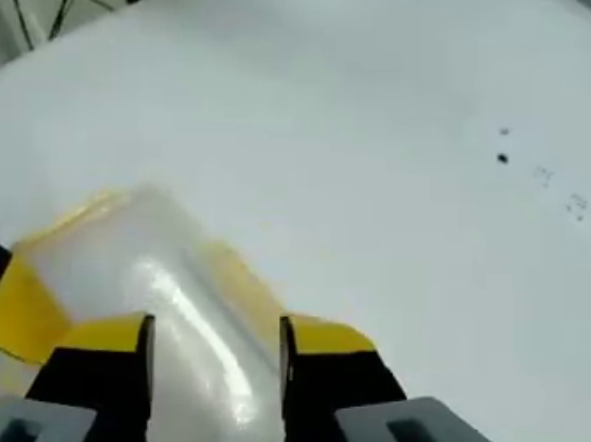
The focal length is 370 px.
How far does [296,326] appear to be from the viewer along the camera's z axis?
0.115 m

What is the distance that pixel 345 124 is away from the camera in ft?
0.978

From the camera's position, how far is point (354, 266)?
23.1 cm

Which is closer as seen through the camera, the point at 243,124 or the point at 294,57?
the point at 243,124

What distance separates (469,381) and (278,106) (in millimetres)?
255

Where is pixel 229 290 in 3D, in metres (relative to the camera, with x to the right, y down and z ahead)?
(-0.038, 0.042, 0.219)

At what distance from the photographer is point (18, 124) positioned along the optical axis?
0.969ft

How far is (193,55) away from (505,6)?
48.4 cm

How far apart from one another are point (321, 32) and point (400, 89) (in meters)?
0.124

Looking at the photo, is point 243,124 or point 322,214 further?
point 243,124

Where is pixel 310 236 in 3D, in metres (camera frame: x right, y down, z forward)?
(0.010, 0.010, 0.242)

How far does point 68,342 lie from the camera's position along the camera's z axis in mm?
81

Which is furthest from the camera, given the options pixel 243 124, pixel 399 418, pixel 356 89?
pixel 356 89

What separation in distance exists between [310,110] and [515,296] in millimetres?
218

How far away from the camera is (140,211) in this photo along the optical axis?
247mm

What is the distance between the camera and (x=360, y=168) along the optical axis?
10.75 inches

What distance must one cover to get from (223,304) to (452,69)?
1.034ft

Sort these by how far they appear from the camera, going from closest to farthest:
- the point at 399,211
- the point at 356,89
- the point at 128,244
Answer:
the point at 128,244 < the point at 399,211 < the point at 356,89

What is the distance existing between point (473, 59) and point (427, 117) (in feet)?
0.438

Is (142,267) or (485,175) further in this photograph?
(485,175)

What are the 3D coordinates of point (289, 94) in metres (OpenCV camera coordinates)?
(-0.003, -0.110, 0.317)

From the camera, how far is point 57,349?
75mm

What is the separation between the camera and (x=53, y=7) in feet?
2.118
